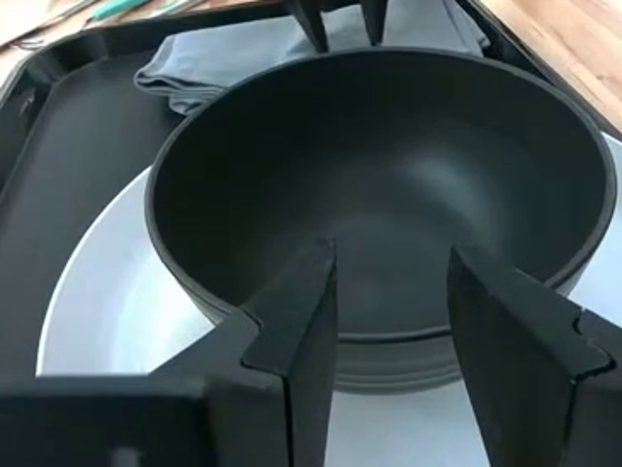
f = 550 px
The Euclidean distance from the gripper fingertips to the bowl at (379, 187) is 14.0 cm.
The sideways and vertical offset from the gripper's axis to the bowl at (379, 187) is 0.6 cm to the right and 3.9 cm down.
